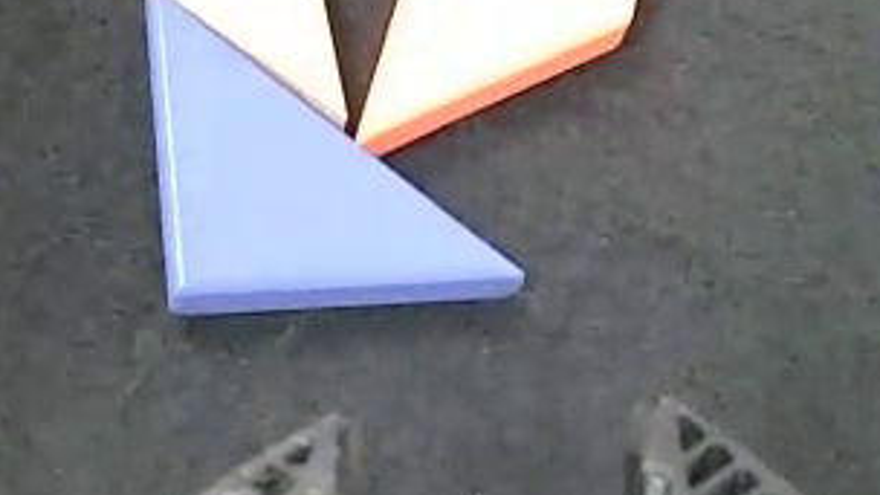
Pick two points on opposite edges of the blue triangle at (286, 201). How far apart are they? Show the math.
Real size ≈ 3.3 cm
Opposite edges: (198, 314), (341, 132)
Apparent size = √((341 − 198)² + (314 − 132)²) = 231 px
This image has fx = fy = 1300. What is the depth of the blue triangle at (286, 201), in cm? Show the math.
Distance from the camera = focal length × real size ÷ apparent size = 1300 × 3.3 ÷ 231 = 18.6 cm
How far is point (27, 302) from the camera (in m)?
0.169
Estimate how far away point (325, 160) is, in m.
0.183
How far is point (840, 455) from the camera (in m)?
0.187
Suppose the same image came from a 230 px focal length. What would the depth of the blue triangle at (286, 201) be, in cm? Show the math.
Distance from the camera = focal length × real size ÷ apparent size = 230 × 3.3 ÷ 231 = 3.3 cm
